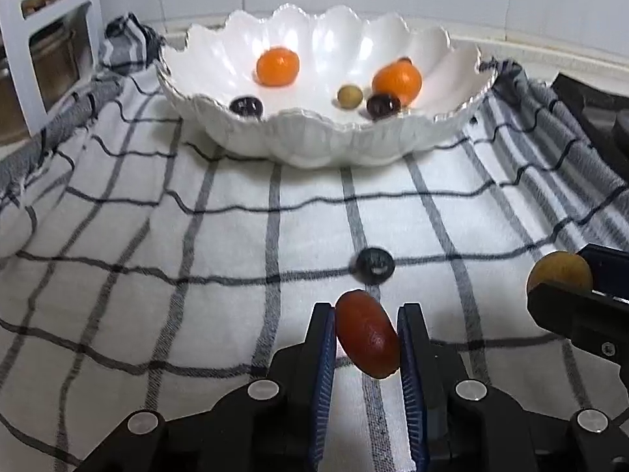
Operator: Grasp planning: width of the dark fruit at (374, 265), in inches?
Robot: I'd estimate 0.9 inches.
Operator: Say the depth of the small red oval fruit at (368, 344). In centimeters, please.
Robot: That's 11.5 centimeters.
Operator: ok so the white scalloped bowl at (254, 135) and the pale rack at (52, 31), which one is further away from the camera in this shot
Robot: the pale rack
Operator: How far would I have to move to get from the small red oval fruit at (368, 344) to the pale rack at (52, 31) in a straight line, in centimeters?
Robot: I get 43.3 centimeters.
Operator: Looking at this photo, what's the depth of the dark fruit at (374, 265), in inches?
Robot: It's 8.5 inches away.
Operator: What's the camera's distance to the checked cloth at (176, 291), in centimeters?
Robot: The camera is 20.0 centimeters from the checked cloth at (176, 291).
